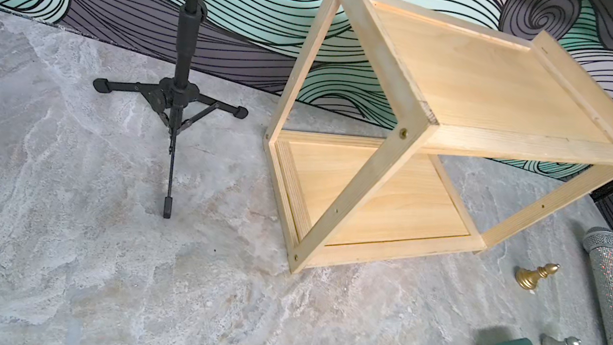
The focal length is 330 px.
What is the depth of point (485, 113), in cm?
27.3
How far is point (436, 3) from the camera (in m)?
0.464
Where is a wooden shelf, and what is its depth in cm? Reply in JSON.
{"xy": [457, 105], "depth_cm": 26.2}
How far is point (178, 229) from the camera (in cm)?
35.2
